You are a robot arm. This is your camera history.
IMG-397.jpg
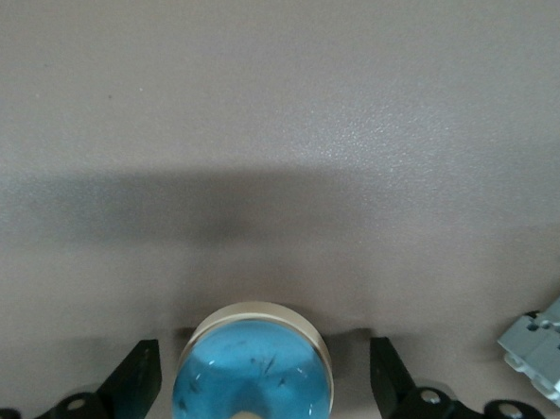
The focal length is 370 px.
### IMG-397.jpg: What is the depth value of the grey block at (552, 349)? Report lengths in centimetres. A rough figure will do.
roughly 13 cm

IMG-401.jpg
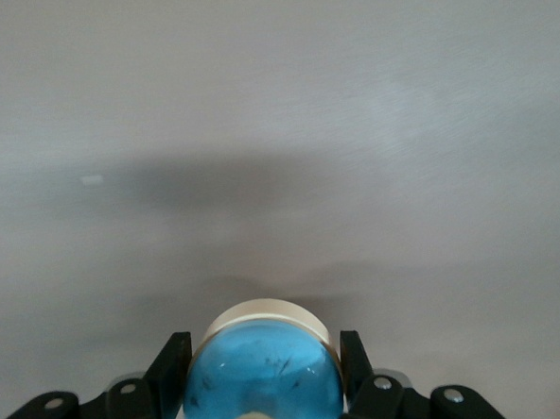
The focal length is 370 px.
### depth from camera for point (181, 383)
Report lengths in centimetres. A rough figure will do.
roughly 14 cm

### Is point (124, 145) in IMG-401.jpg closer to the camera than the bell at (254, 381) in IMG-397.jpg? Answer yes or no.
no

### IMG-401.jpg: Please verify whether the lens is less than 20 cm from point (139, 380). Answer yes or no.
yes

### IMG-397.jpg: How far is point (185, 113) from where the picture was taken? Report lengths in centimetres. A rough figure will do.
roughly 15 cm

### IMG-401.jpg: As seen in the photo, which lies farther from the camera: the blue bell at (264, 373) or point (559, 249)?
point (559, 249)

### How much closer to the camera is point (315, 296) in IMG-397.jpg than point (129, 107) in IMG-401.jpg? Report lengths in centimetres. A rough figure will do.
4 cm

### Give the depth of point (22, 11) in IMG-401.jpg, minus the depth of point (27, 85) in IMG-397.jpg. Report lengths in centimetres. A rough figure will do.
4 cm

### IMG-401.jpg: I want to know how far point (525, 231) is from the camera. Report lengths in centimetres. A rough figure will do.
roughly 19 cm

